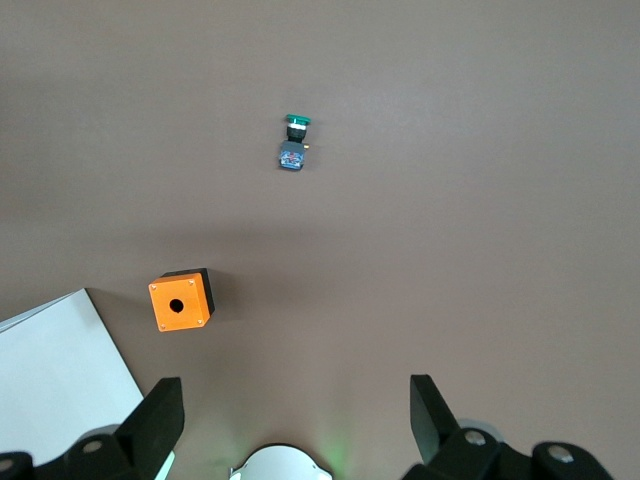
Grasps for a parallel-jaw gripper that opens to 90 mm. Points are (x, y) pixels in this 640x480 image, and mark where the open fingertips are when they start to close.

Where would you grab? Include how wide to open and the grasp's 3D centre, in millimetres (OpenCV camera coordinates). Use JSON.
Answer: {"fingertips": [[277, 139], [312, 146]], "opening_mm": 54, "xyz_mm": [-41, -150, 590]}

